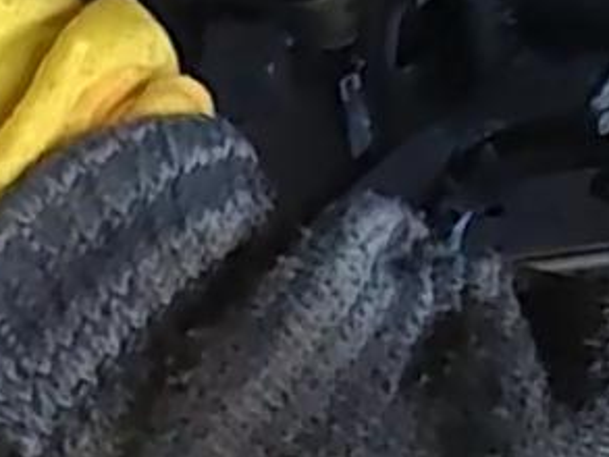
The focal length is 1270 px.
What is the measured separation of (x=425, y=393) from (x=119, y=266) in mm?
58

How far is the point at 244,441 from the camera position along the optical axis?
0.212 meters

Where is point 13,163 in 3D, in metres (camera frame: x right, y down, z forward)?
(-0.050, -0.011, 0.230)

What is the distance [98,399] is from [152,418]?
0.014m

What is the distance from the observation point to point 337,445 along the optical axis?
0.211m

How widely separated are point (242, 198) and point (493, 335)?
56 mm

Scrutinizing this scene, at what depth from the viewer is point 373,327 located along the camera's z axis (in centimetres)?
22.8

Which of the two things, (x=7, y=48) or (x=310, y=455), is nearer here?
(x=310, y=455)

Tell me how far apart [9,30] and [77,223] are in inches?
1.74

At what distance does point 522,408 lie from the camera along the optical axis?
0.705 ft

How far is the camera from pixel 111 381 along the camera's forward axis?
0.226m

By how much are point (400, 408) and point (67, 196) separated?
0.225 ft

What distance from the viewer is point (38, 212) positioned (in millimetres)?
227

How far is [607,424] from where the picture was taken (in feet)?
0.715

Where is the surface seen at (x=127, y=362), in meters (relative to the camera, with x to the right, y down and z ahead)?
(-0.030, 0.023, 0.225)

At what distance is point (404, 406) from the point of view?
222mm

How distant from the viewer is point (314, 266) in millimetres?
224

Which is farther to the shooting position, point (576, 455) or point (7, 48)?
point (7, 48)

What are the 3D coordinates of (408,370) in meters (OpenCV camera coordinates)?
(0.019, 0.026, 0.227)

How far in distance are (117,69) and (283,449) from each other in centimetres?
8.4
